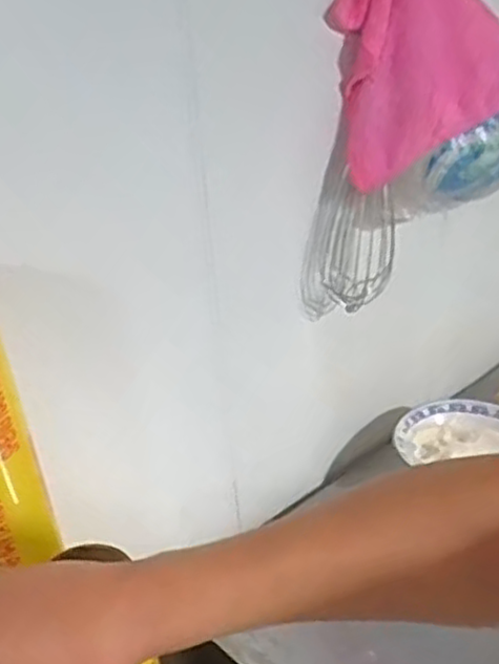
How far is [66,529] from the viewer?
2.500 feet

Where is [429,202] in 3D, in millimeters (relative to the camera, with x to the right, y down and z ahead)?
(202, -142, 888)

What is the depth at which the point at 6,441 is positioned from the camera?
588mm

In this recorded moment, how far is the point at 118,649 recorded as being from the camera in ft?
0.985

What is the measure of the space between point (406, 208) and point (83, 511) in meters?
0.498

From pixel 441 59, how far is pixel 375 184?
5.94 inches

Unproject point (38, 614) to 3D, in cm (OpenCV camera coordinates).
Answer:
(-8.6, 11.4, 29.2)

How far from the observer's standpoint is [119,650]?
0.985ft

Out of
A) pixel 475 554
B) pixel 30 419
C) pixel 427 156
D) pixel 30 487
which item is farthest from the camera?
pixel 427 156

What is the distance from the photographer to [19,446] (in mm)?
597

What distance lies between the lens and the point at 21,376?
0.731m

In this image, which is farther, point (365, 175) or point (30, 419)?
point (365, 175)

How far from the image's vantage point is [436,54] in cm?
76.9

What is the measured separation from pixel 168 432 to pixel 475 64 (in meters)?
0.492

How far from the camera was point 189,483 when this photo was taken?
872 mm

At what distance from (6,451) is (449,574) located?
0.382m

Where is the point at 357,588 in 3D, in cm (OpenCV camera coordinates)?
(4.9, 11.6, 33.1)

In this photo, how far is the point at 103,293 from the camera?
0.773 m

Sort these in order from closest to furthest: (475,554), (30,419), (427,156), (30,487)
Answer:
1. (475,554)
2. (30,487)
3. (30,419)
4. (427,156)

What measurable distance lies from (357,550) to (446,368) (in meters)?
0.986

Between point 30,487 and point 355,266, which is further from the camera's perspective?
point 355,266

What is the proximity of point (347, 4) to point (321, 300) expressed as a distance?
30.7 centimetres

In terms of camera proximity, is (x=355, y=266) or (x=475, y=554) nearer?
(x=475, y=554)
